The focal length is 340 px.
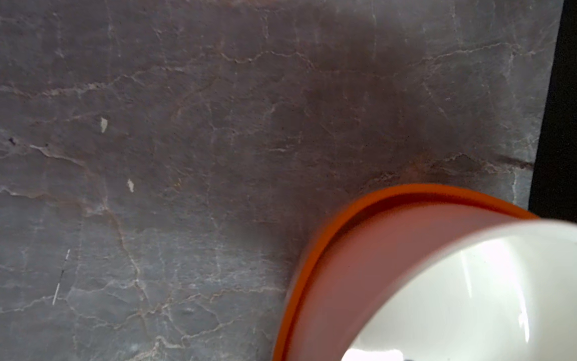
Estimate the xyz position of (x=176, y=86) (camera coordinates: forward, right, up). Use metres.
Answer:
(0.168, -0.053, 0.042)

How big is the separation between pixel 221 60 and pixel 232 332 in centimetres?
12.6

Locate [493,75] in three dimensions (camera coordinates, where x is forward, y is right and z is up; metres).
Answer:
(0.181, 0.114, 0.054)

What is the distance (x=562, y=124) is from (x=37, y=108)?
0.789ft

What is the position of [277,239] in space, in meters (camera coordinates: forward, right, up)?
(0.172, -0.005, -0.028)

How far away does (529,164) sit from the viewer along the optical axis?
18.3cm

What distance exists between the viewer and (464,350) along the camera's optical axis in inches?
4.78

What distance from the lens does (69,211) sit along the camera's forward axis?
0.16 metres

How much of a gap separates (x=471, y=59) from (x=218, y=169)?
0.15 meters

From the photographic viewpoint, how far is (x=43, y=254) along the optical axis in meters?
0.16

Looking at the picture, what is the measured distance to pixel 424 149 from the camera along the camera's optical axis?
0.584 ft

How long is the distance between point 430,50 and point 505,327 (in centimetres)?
13.1

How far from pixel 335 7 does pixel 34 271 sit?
18.6cm

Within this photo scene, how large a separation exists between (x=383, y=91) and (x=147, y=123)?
0.389ft

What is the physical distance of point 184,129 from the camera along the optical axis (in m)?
0.17

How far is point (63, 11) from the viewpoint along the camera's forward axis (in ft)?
0.54

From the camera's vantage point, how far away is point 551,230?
0.246 ft

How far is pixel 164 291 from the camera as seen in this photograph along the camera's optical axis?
0.17 metres
